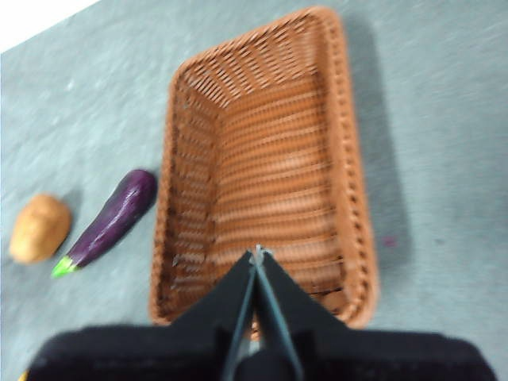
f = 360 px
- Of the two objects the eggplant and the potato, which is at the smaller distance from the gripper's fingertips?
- The eggplant.
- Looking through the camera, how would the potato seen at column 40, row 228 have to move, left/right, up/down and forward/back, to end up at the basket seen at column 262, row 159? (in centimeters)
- 27.9 centimeters to the right / 8.1 centimeters up / 9.4 centimeters back.
